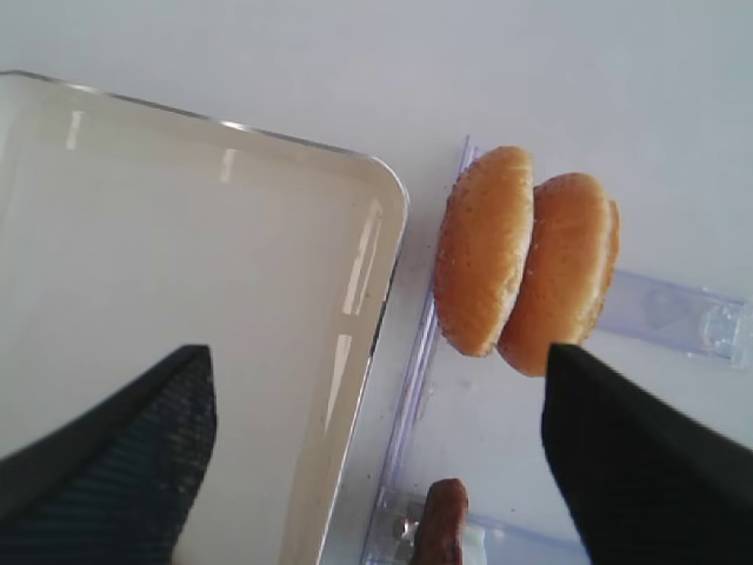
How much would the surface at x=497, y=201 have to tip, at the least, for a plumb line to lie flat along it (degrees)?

55

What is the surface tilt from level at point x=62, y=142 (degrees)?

0

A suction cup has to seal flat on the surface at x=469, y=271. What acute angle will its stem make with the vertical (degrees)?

46

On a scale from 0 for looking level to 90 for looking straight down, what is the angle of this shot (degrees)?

85

